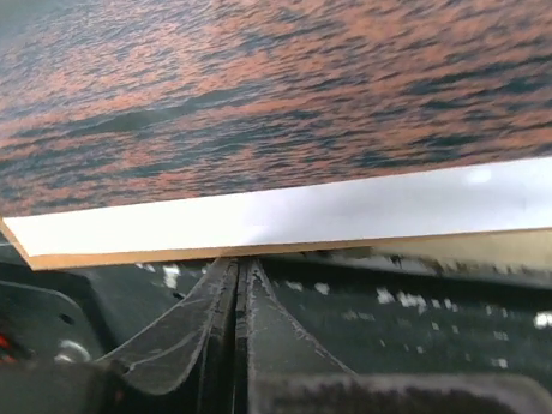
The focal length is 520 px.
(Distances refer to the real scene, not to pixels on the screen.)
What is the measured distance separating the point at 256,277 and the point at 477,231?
0.169 ft

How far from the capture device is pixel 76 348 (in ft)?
0.709

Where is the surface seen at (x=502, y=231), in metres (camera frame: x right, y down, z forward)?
(0.050, 0.005, 0.114)

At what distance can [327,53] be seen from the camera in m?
0.101

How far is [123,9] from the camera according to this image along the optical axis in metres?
0.109

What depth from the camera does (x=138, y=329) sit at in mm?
199

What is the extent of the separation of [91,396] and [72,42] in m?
0.106

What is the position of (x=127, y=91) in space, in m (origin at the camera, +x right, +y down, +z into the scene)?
(-0.036, -0.028, 0.122)

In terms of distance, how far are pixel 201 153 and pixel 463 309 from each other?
0.261ft

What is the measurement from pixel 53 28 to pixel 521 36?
0.327 ft

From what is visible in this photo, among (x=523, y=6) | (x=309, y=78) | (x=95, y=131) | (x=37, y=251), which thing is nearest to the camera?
(x=523, y=6)

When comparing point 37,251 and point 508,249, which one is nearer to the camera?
point 508,249

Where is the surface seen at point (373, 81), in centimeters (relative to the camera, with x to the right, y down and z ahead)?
(1.9, -2.5, 10.2)

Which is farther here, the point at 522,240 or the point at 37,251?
the point at 37,251

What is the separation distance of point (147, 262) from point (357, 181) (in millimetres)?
85

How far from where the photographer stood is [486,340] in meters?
0.141

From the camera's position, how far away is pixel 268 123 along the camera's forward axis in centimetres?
11.6

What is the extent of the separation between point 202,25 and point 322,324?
9.6 cm

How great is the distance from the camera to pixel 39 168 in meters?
0.149

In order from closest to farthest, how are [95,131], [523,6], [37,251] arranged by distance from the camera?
[523,6], [95,131], [37,251]

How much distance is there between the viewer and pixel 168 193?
140 millimetres

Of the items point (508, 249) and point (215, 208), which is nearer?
point (508, 249)

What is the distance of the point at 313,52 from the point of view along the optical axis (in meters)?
0.102
